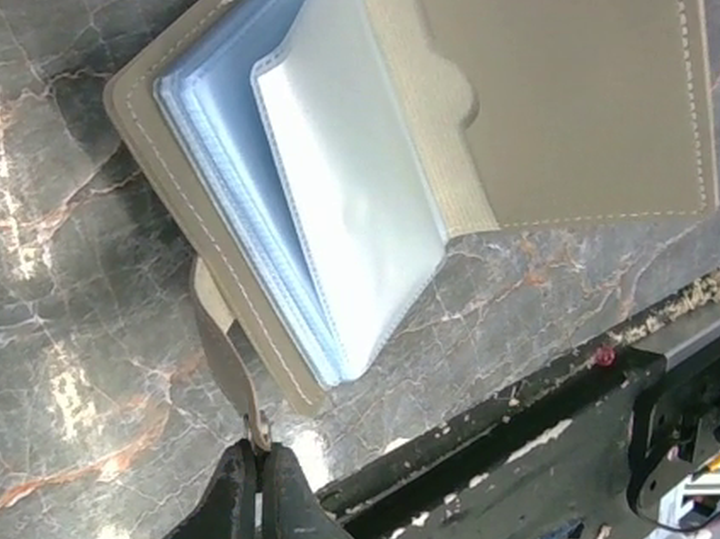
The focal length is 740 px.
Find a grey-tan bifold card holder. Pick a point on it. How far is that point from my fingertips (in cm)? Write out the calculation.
Where the fingertips would meet: at (260, 464), depth ≈ 14.9 cm
Grey-tan bifold card holder: at (377, 107), depth ≈ 18.6 cm
Ahead = object depth − fingertip depth = 18.6 − 14.9 = 3.7 cm
Right of the fingertips ≈ 2.9 cm
Down from the fingertips ≈ -8.6 cm
Straight-line distance = √(ahead² + right² + down²) = √(3.7² + 2.9² + (-8.6)²) = 9.8 cm
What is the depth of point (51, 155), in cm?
16.2
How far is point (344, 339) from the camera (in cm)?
18.9
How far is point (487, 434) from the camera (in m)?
0.31
